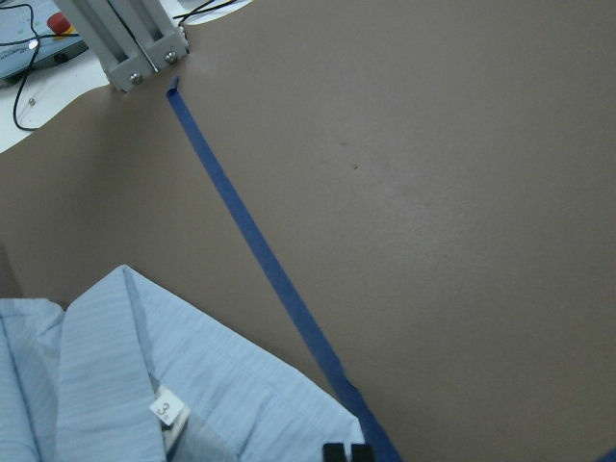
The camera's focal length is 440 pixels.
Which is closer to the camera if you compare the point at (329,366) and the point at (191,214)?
the point at (329,366)
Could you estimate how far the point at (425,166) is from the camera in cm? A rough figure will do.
about 26 cm
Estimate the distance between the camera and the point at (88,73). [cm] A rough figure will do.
about 60 cm
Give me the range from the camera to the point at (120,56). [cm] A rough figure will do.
about 34 cm
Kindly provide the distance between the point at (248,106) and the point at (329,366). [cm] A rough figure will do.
about 20 cm
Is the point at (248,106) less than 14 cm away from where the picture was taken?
no
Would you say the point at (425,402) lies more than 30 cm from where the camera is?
no
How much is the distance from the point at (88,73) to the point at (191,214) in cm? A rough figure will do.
about 44 cm
